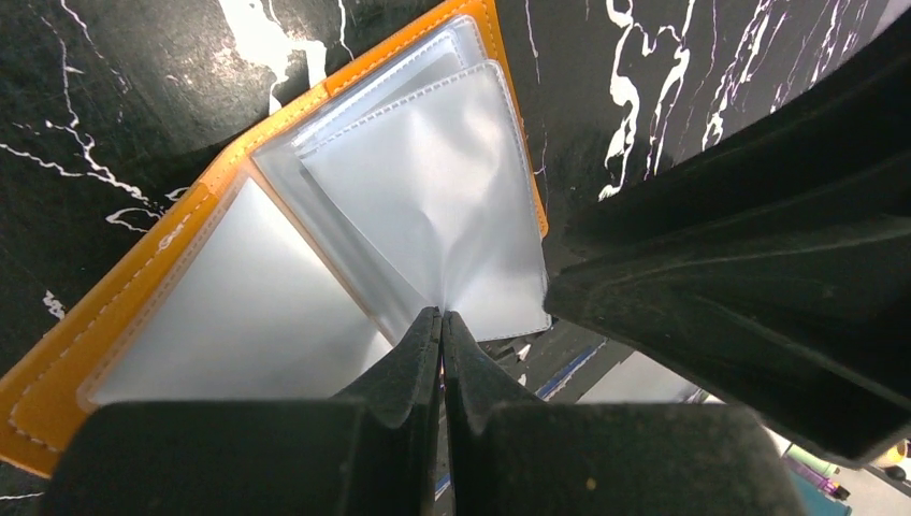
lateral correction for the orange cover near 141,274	left
